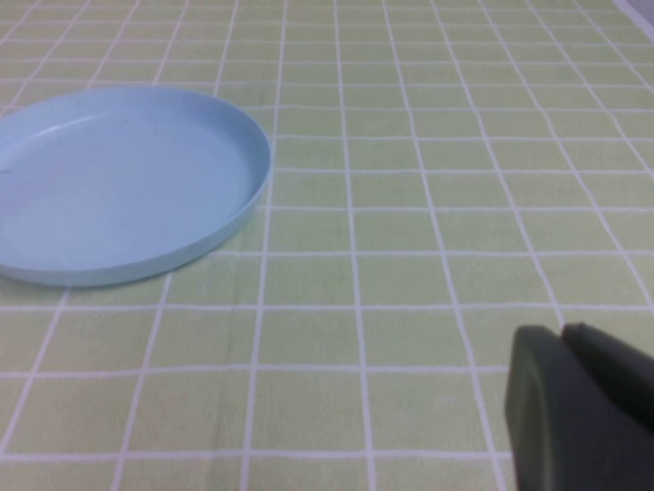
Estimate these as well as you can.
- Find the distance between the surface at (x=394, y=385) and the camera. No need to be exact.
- 29cm
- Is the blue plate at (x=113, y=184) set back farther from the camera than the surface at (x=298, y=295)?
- yes
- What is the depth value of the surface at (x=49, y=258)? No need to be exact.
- 35cm
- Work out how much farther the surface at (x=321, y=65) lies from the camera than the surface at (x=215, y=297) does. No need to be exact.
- 21cm
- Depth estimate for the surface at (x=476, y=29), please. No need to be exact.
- 60cm
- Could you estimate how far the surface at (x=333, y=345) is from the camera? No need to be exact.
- 31cm
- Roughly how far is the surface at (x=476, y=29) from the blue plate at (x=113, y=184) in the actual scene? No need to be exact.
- 39cm
